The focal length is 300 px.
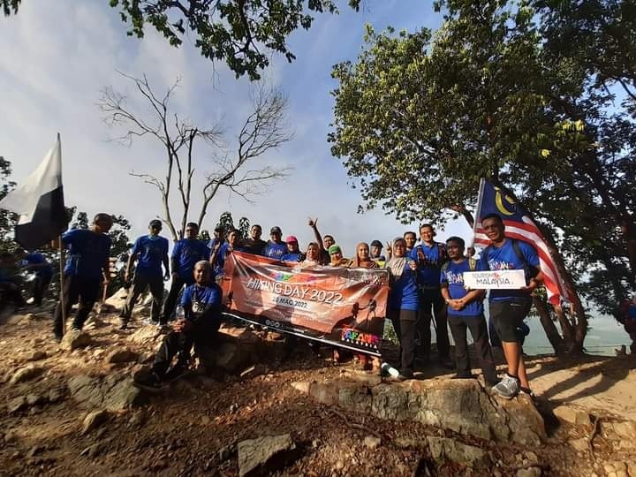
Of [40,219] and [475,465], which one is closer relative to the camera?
[475,465]

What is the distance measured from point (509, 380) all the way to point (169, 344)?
3997mm

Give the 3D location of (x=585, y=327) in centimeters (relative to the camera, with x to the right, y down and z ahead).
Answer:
(653, 217, 742)

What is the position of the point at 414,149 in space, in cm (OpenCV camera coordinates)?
(285, -262, 895)

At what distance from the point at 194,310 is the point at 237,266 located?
1816 mm

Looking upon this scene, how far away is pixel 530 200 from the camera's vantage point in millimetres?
8375

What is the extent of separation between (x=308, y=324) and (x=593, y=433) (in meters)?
3.59

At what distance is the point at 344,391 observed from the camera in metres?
3.61

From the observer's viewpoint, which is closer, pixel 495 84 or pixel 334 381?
pixel 334 381

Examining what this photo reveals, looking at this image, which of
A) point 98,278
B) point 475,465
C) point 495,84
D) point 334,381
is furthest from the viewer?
point 495,84

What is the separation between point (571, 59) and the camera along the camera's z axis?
26.3ft

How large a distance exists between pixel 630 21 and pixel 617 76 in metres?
1.62

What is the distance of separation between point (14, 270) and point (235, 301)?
682cm

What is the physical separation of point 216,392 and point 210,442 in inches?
39.2

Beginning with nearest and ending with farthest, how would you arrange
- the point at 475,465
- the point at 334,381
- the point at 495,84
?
the point at 475,465 < the point at 334,381 < the point at 495,84

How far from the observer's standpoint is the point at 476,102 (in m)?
7.50

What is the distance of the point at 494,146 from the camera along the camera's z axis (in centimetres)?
704

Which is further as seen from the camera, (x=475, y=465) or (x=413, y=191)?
(x=413, y=191)

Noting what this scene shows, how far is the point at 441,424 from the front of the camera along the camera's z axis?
3182 mm

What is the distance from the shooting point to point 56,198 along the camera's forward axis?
4.43m

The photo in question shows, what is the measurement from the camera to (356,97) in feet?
30.8

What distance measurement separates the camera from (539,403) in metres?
3.51

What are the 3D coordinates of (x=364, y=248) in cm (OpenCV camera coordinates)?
(82, 18, 538)
